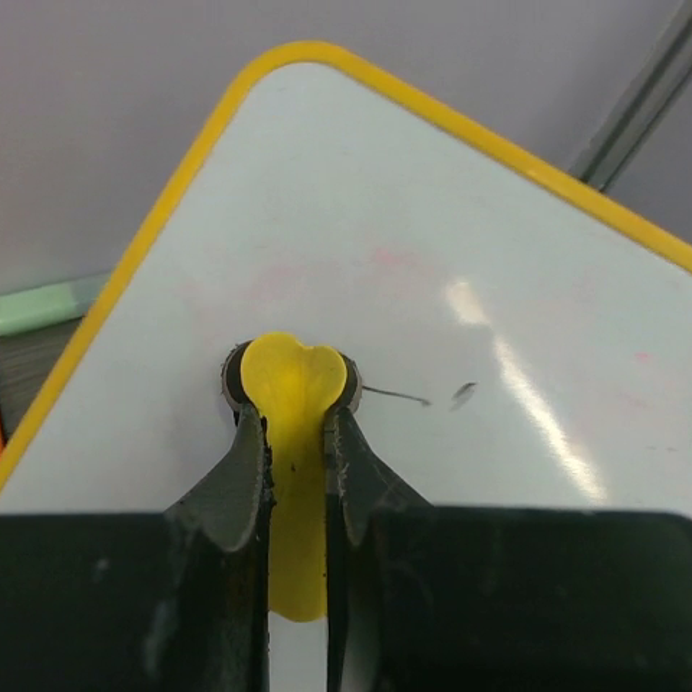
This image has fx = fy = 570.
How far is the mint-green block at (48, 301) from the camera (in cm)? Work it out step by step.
True size ≈ 2.2 cm
Edge pixels: (45, 286), (54, 323)
Size in pixels = √((54 − 45)² + (323 − 286)²) = 38 px
Distance = focal length × true size / size in pixels = 570 × 2.2 / 38 = 33.0 cm
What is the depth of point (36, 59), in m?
0.229
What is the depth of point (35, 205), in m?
0.283
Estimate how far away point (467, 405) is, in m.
0.161
